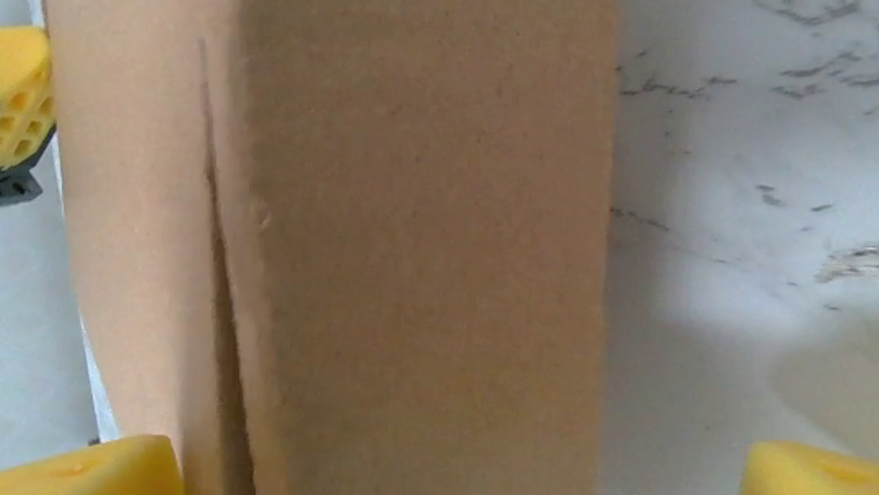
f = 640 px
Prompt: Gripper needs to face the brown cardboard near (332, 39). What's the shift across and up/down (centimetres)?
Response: Left: 1.2 cm, then up: 6.2 cm

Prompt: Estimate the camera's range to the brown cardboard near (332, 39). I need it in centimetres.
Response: Roughly 5.9 cm

